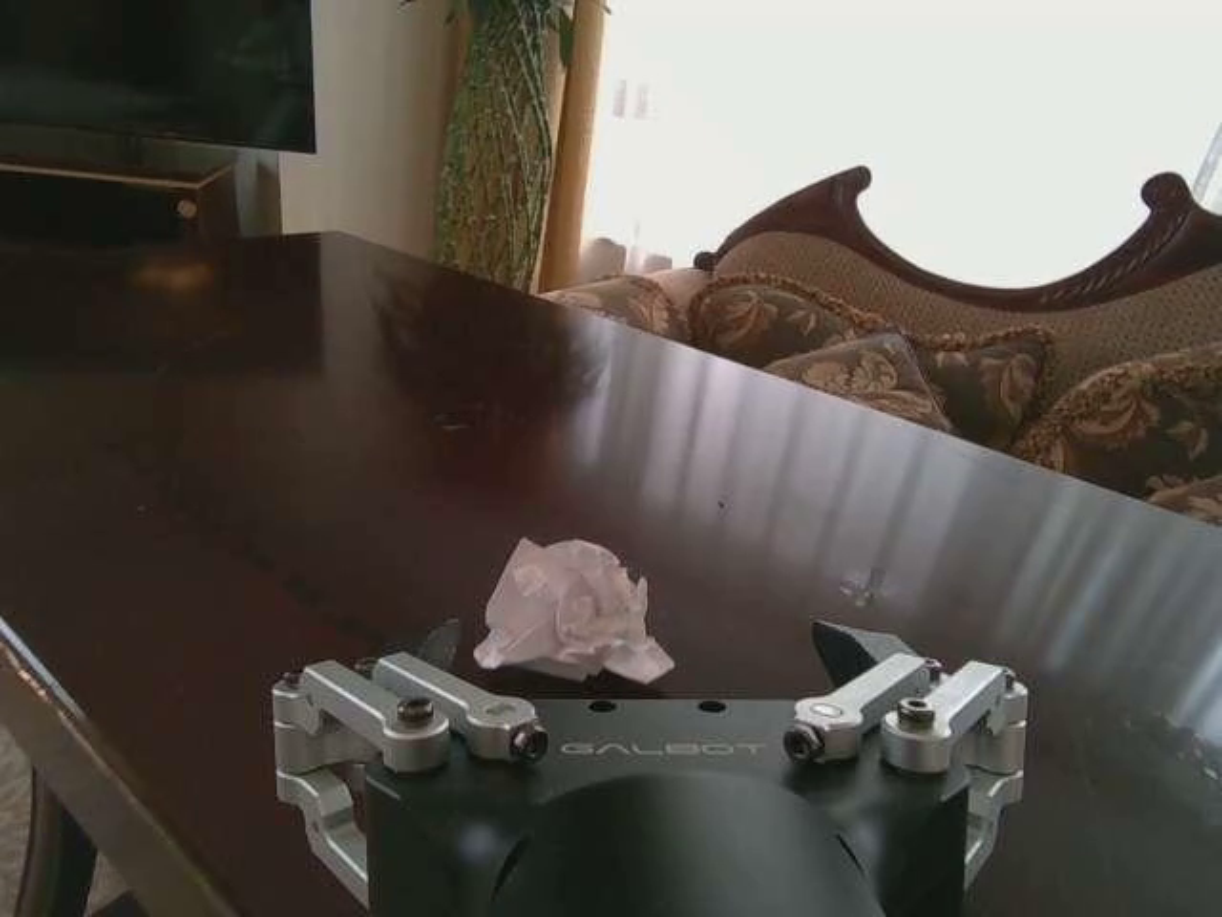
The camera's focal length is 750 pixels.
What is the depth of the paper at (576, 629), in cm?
23.6
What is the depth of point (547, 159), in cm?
203.6
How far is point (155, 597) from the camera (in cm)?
24.4
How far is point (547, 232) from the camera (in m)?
2.695
